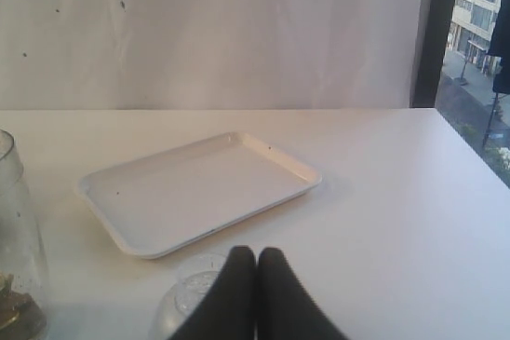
Taken left-right from the claw, the tray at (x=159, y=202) is located ten centimetres to the left.
The approach depth from the fingertips to the tray is about thirty-six centimetres.
